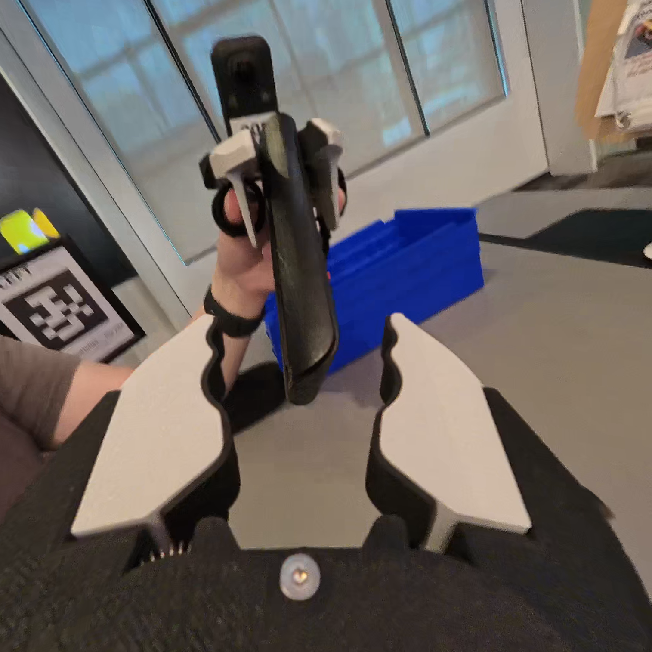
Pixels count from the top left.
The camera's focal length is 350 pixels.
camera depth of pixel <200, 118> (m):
2.54
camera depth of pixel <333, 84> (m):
2.69
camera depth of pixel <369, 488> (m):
0.08
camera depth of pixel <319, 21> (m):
2.54
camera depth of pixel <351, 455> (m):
0.31
